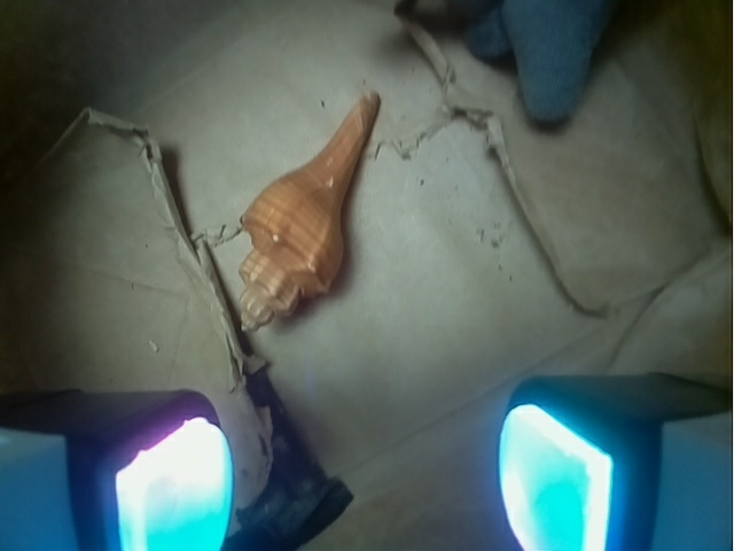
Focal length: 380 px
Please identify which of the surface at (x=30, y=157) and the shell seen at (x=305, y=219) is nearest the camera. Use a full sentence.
Of the surface at (x=30, y=157) and the shell seen at (x=305, y=219), the shallower in depth is the shell seen at (x=305, y=219).
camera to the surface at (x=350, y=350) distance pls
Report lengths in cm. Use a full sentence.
The surface at (x=350, y=350) sits 13cm from the camera.
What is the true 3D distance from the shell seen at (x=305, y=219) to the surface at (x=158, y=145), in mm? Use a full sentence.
From the shell seen at (x=305, y=219) to the surface at (x=158, y=145) it is 82mm.
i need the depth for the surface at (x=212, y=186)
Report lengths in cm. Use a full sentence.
In camera coordinates, the surface at (x=212, y=186) has a depth of 15cm.
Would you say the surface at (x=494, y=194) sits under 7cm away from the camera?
no
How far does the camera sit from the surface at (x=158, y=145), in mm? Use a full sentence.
From where the picture was taken, the surface at (x=158, y=145) is about 153mm away.
